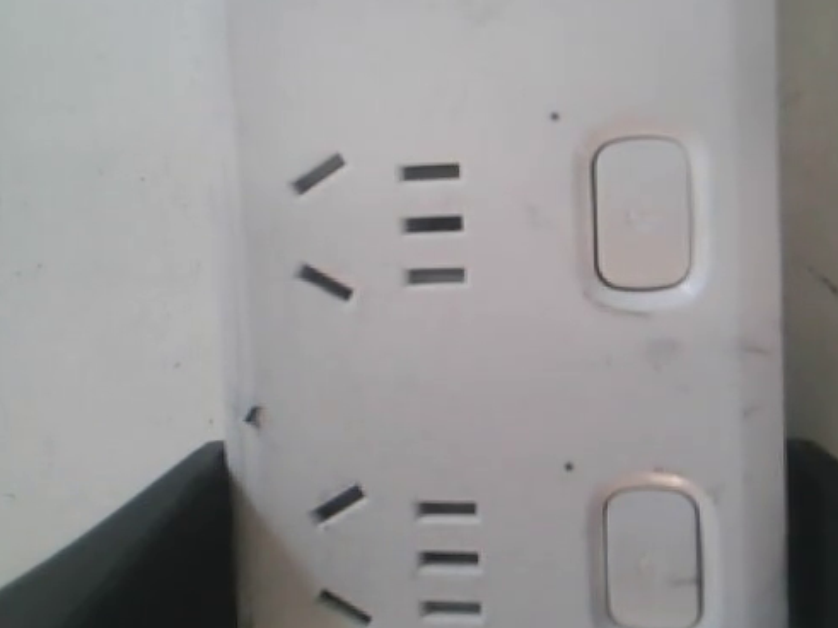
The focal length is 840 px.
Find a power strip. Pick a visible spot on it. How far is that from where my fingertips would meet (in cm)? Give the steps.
Where the fingertips would meet: at (510, 503), depth ≈ 12.0 cm
Power strip: at (507, 446), depth ≈ 9.4 cm
Forward = object depth - fingertip depth = 9.4 - 12.0 = -2.6 cm
Right of the fingertips ≈ -0.1 cm
Down from the fingertips ≈ -1.3 cm
Total distance = √(forward² + right² + down²) = √((-2.6)² + (-0.1)² + (-1.3)²) = 2.9 cm
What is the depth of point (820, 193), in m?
0.114
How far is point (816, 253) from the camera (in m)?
0.115
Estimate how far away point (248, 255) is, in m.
0.098
